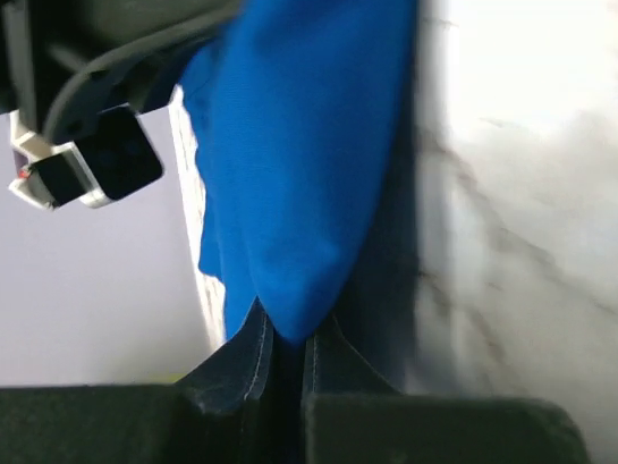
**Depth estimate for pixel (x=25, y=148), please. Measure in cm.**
21.4 cm

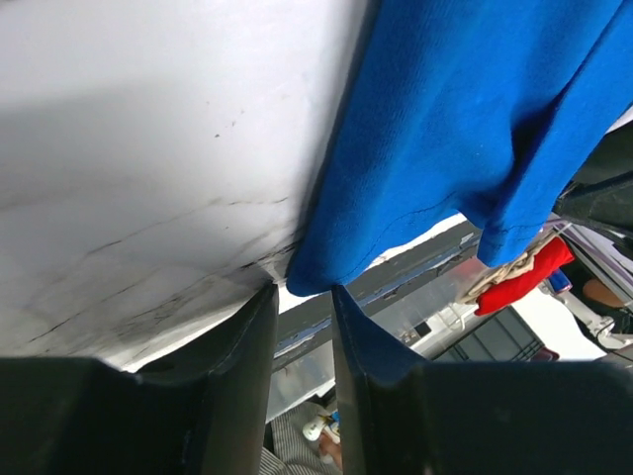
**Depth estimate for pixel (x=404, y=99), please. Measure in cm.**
7.7 cm

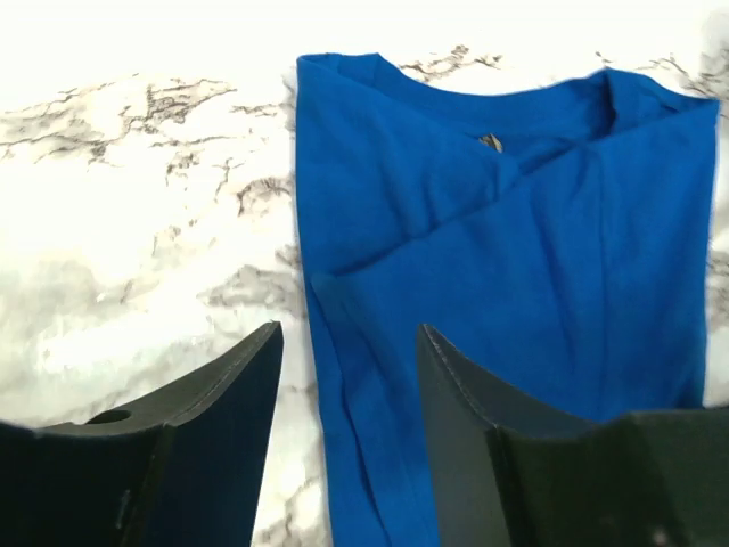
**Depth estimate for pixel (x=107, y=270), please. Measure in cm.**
19.4 cm

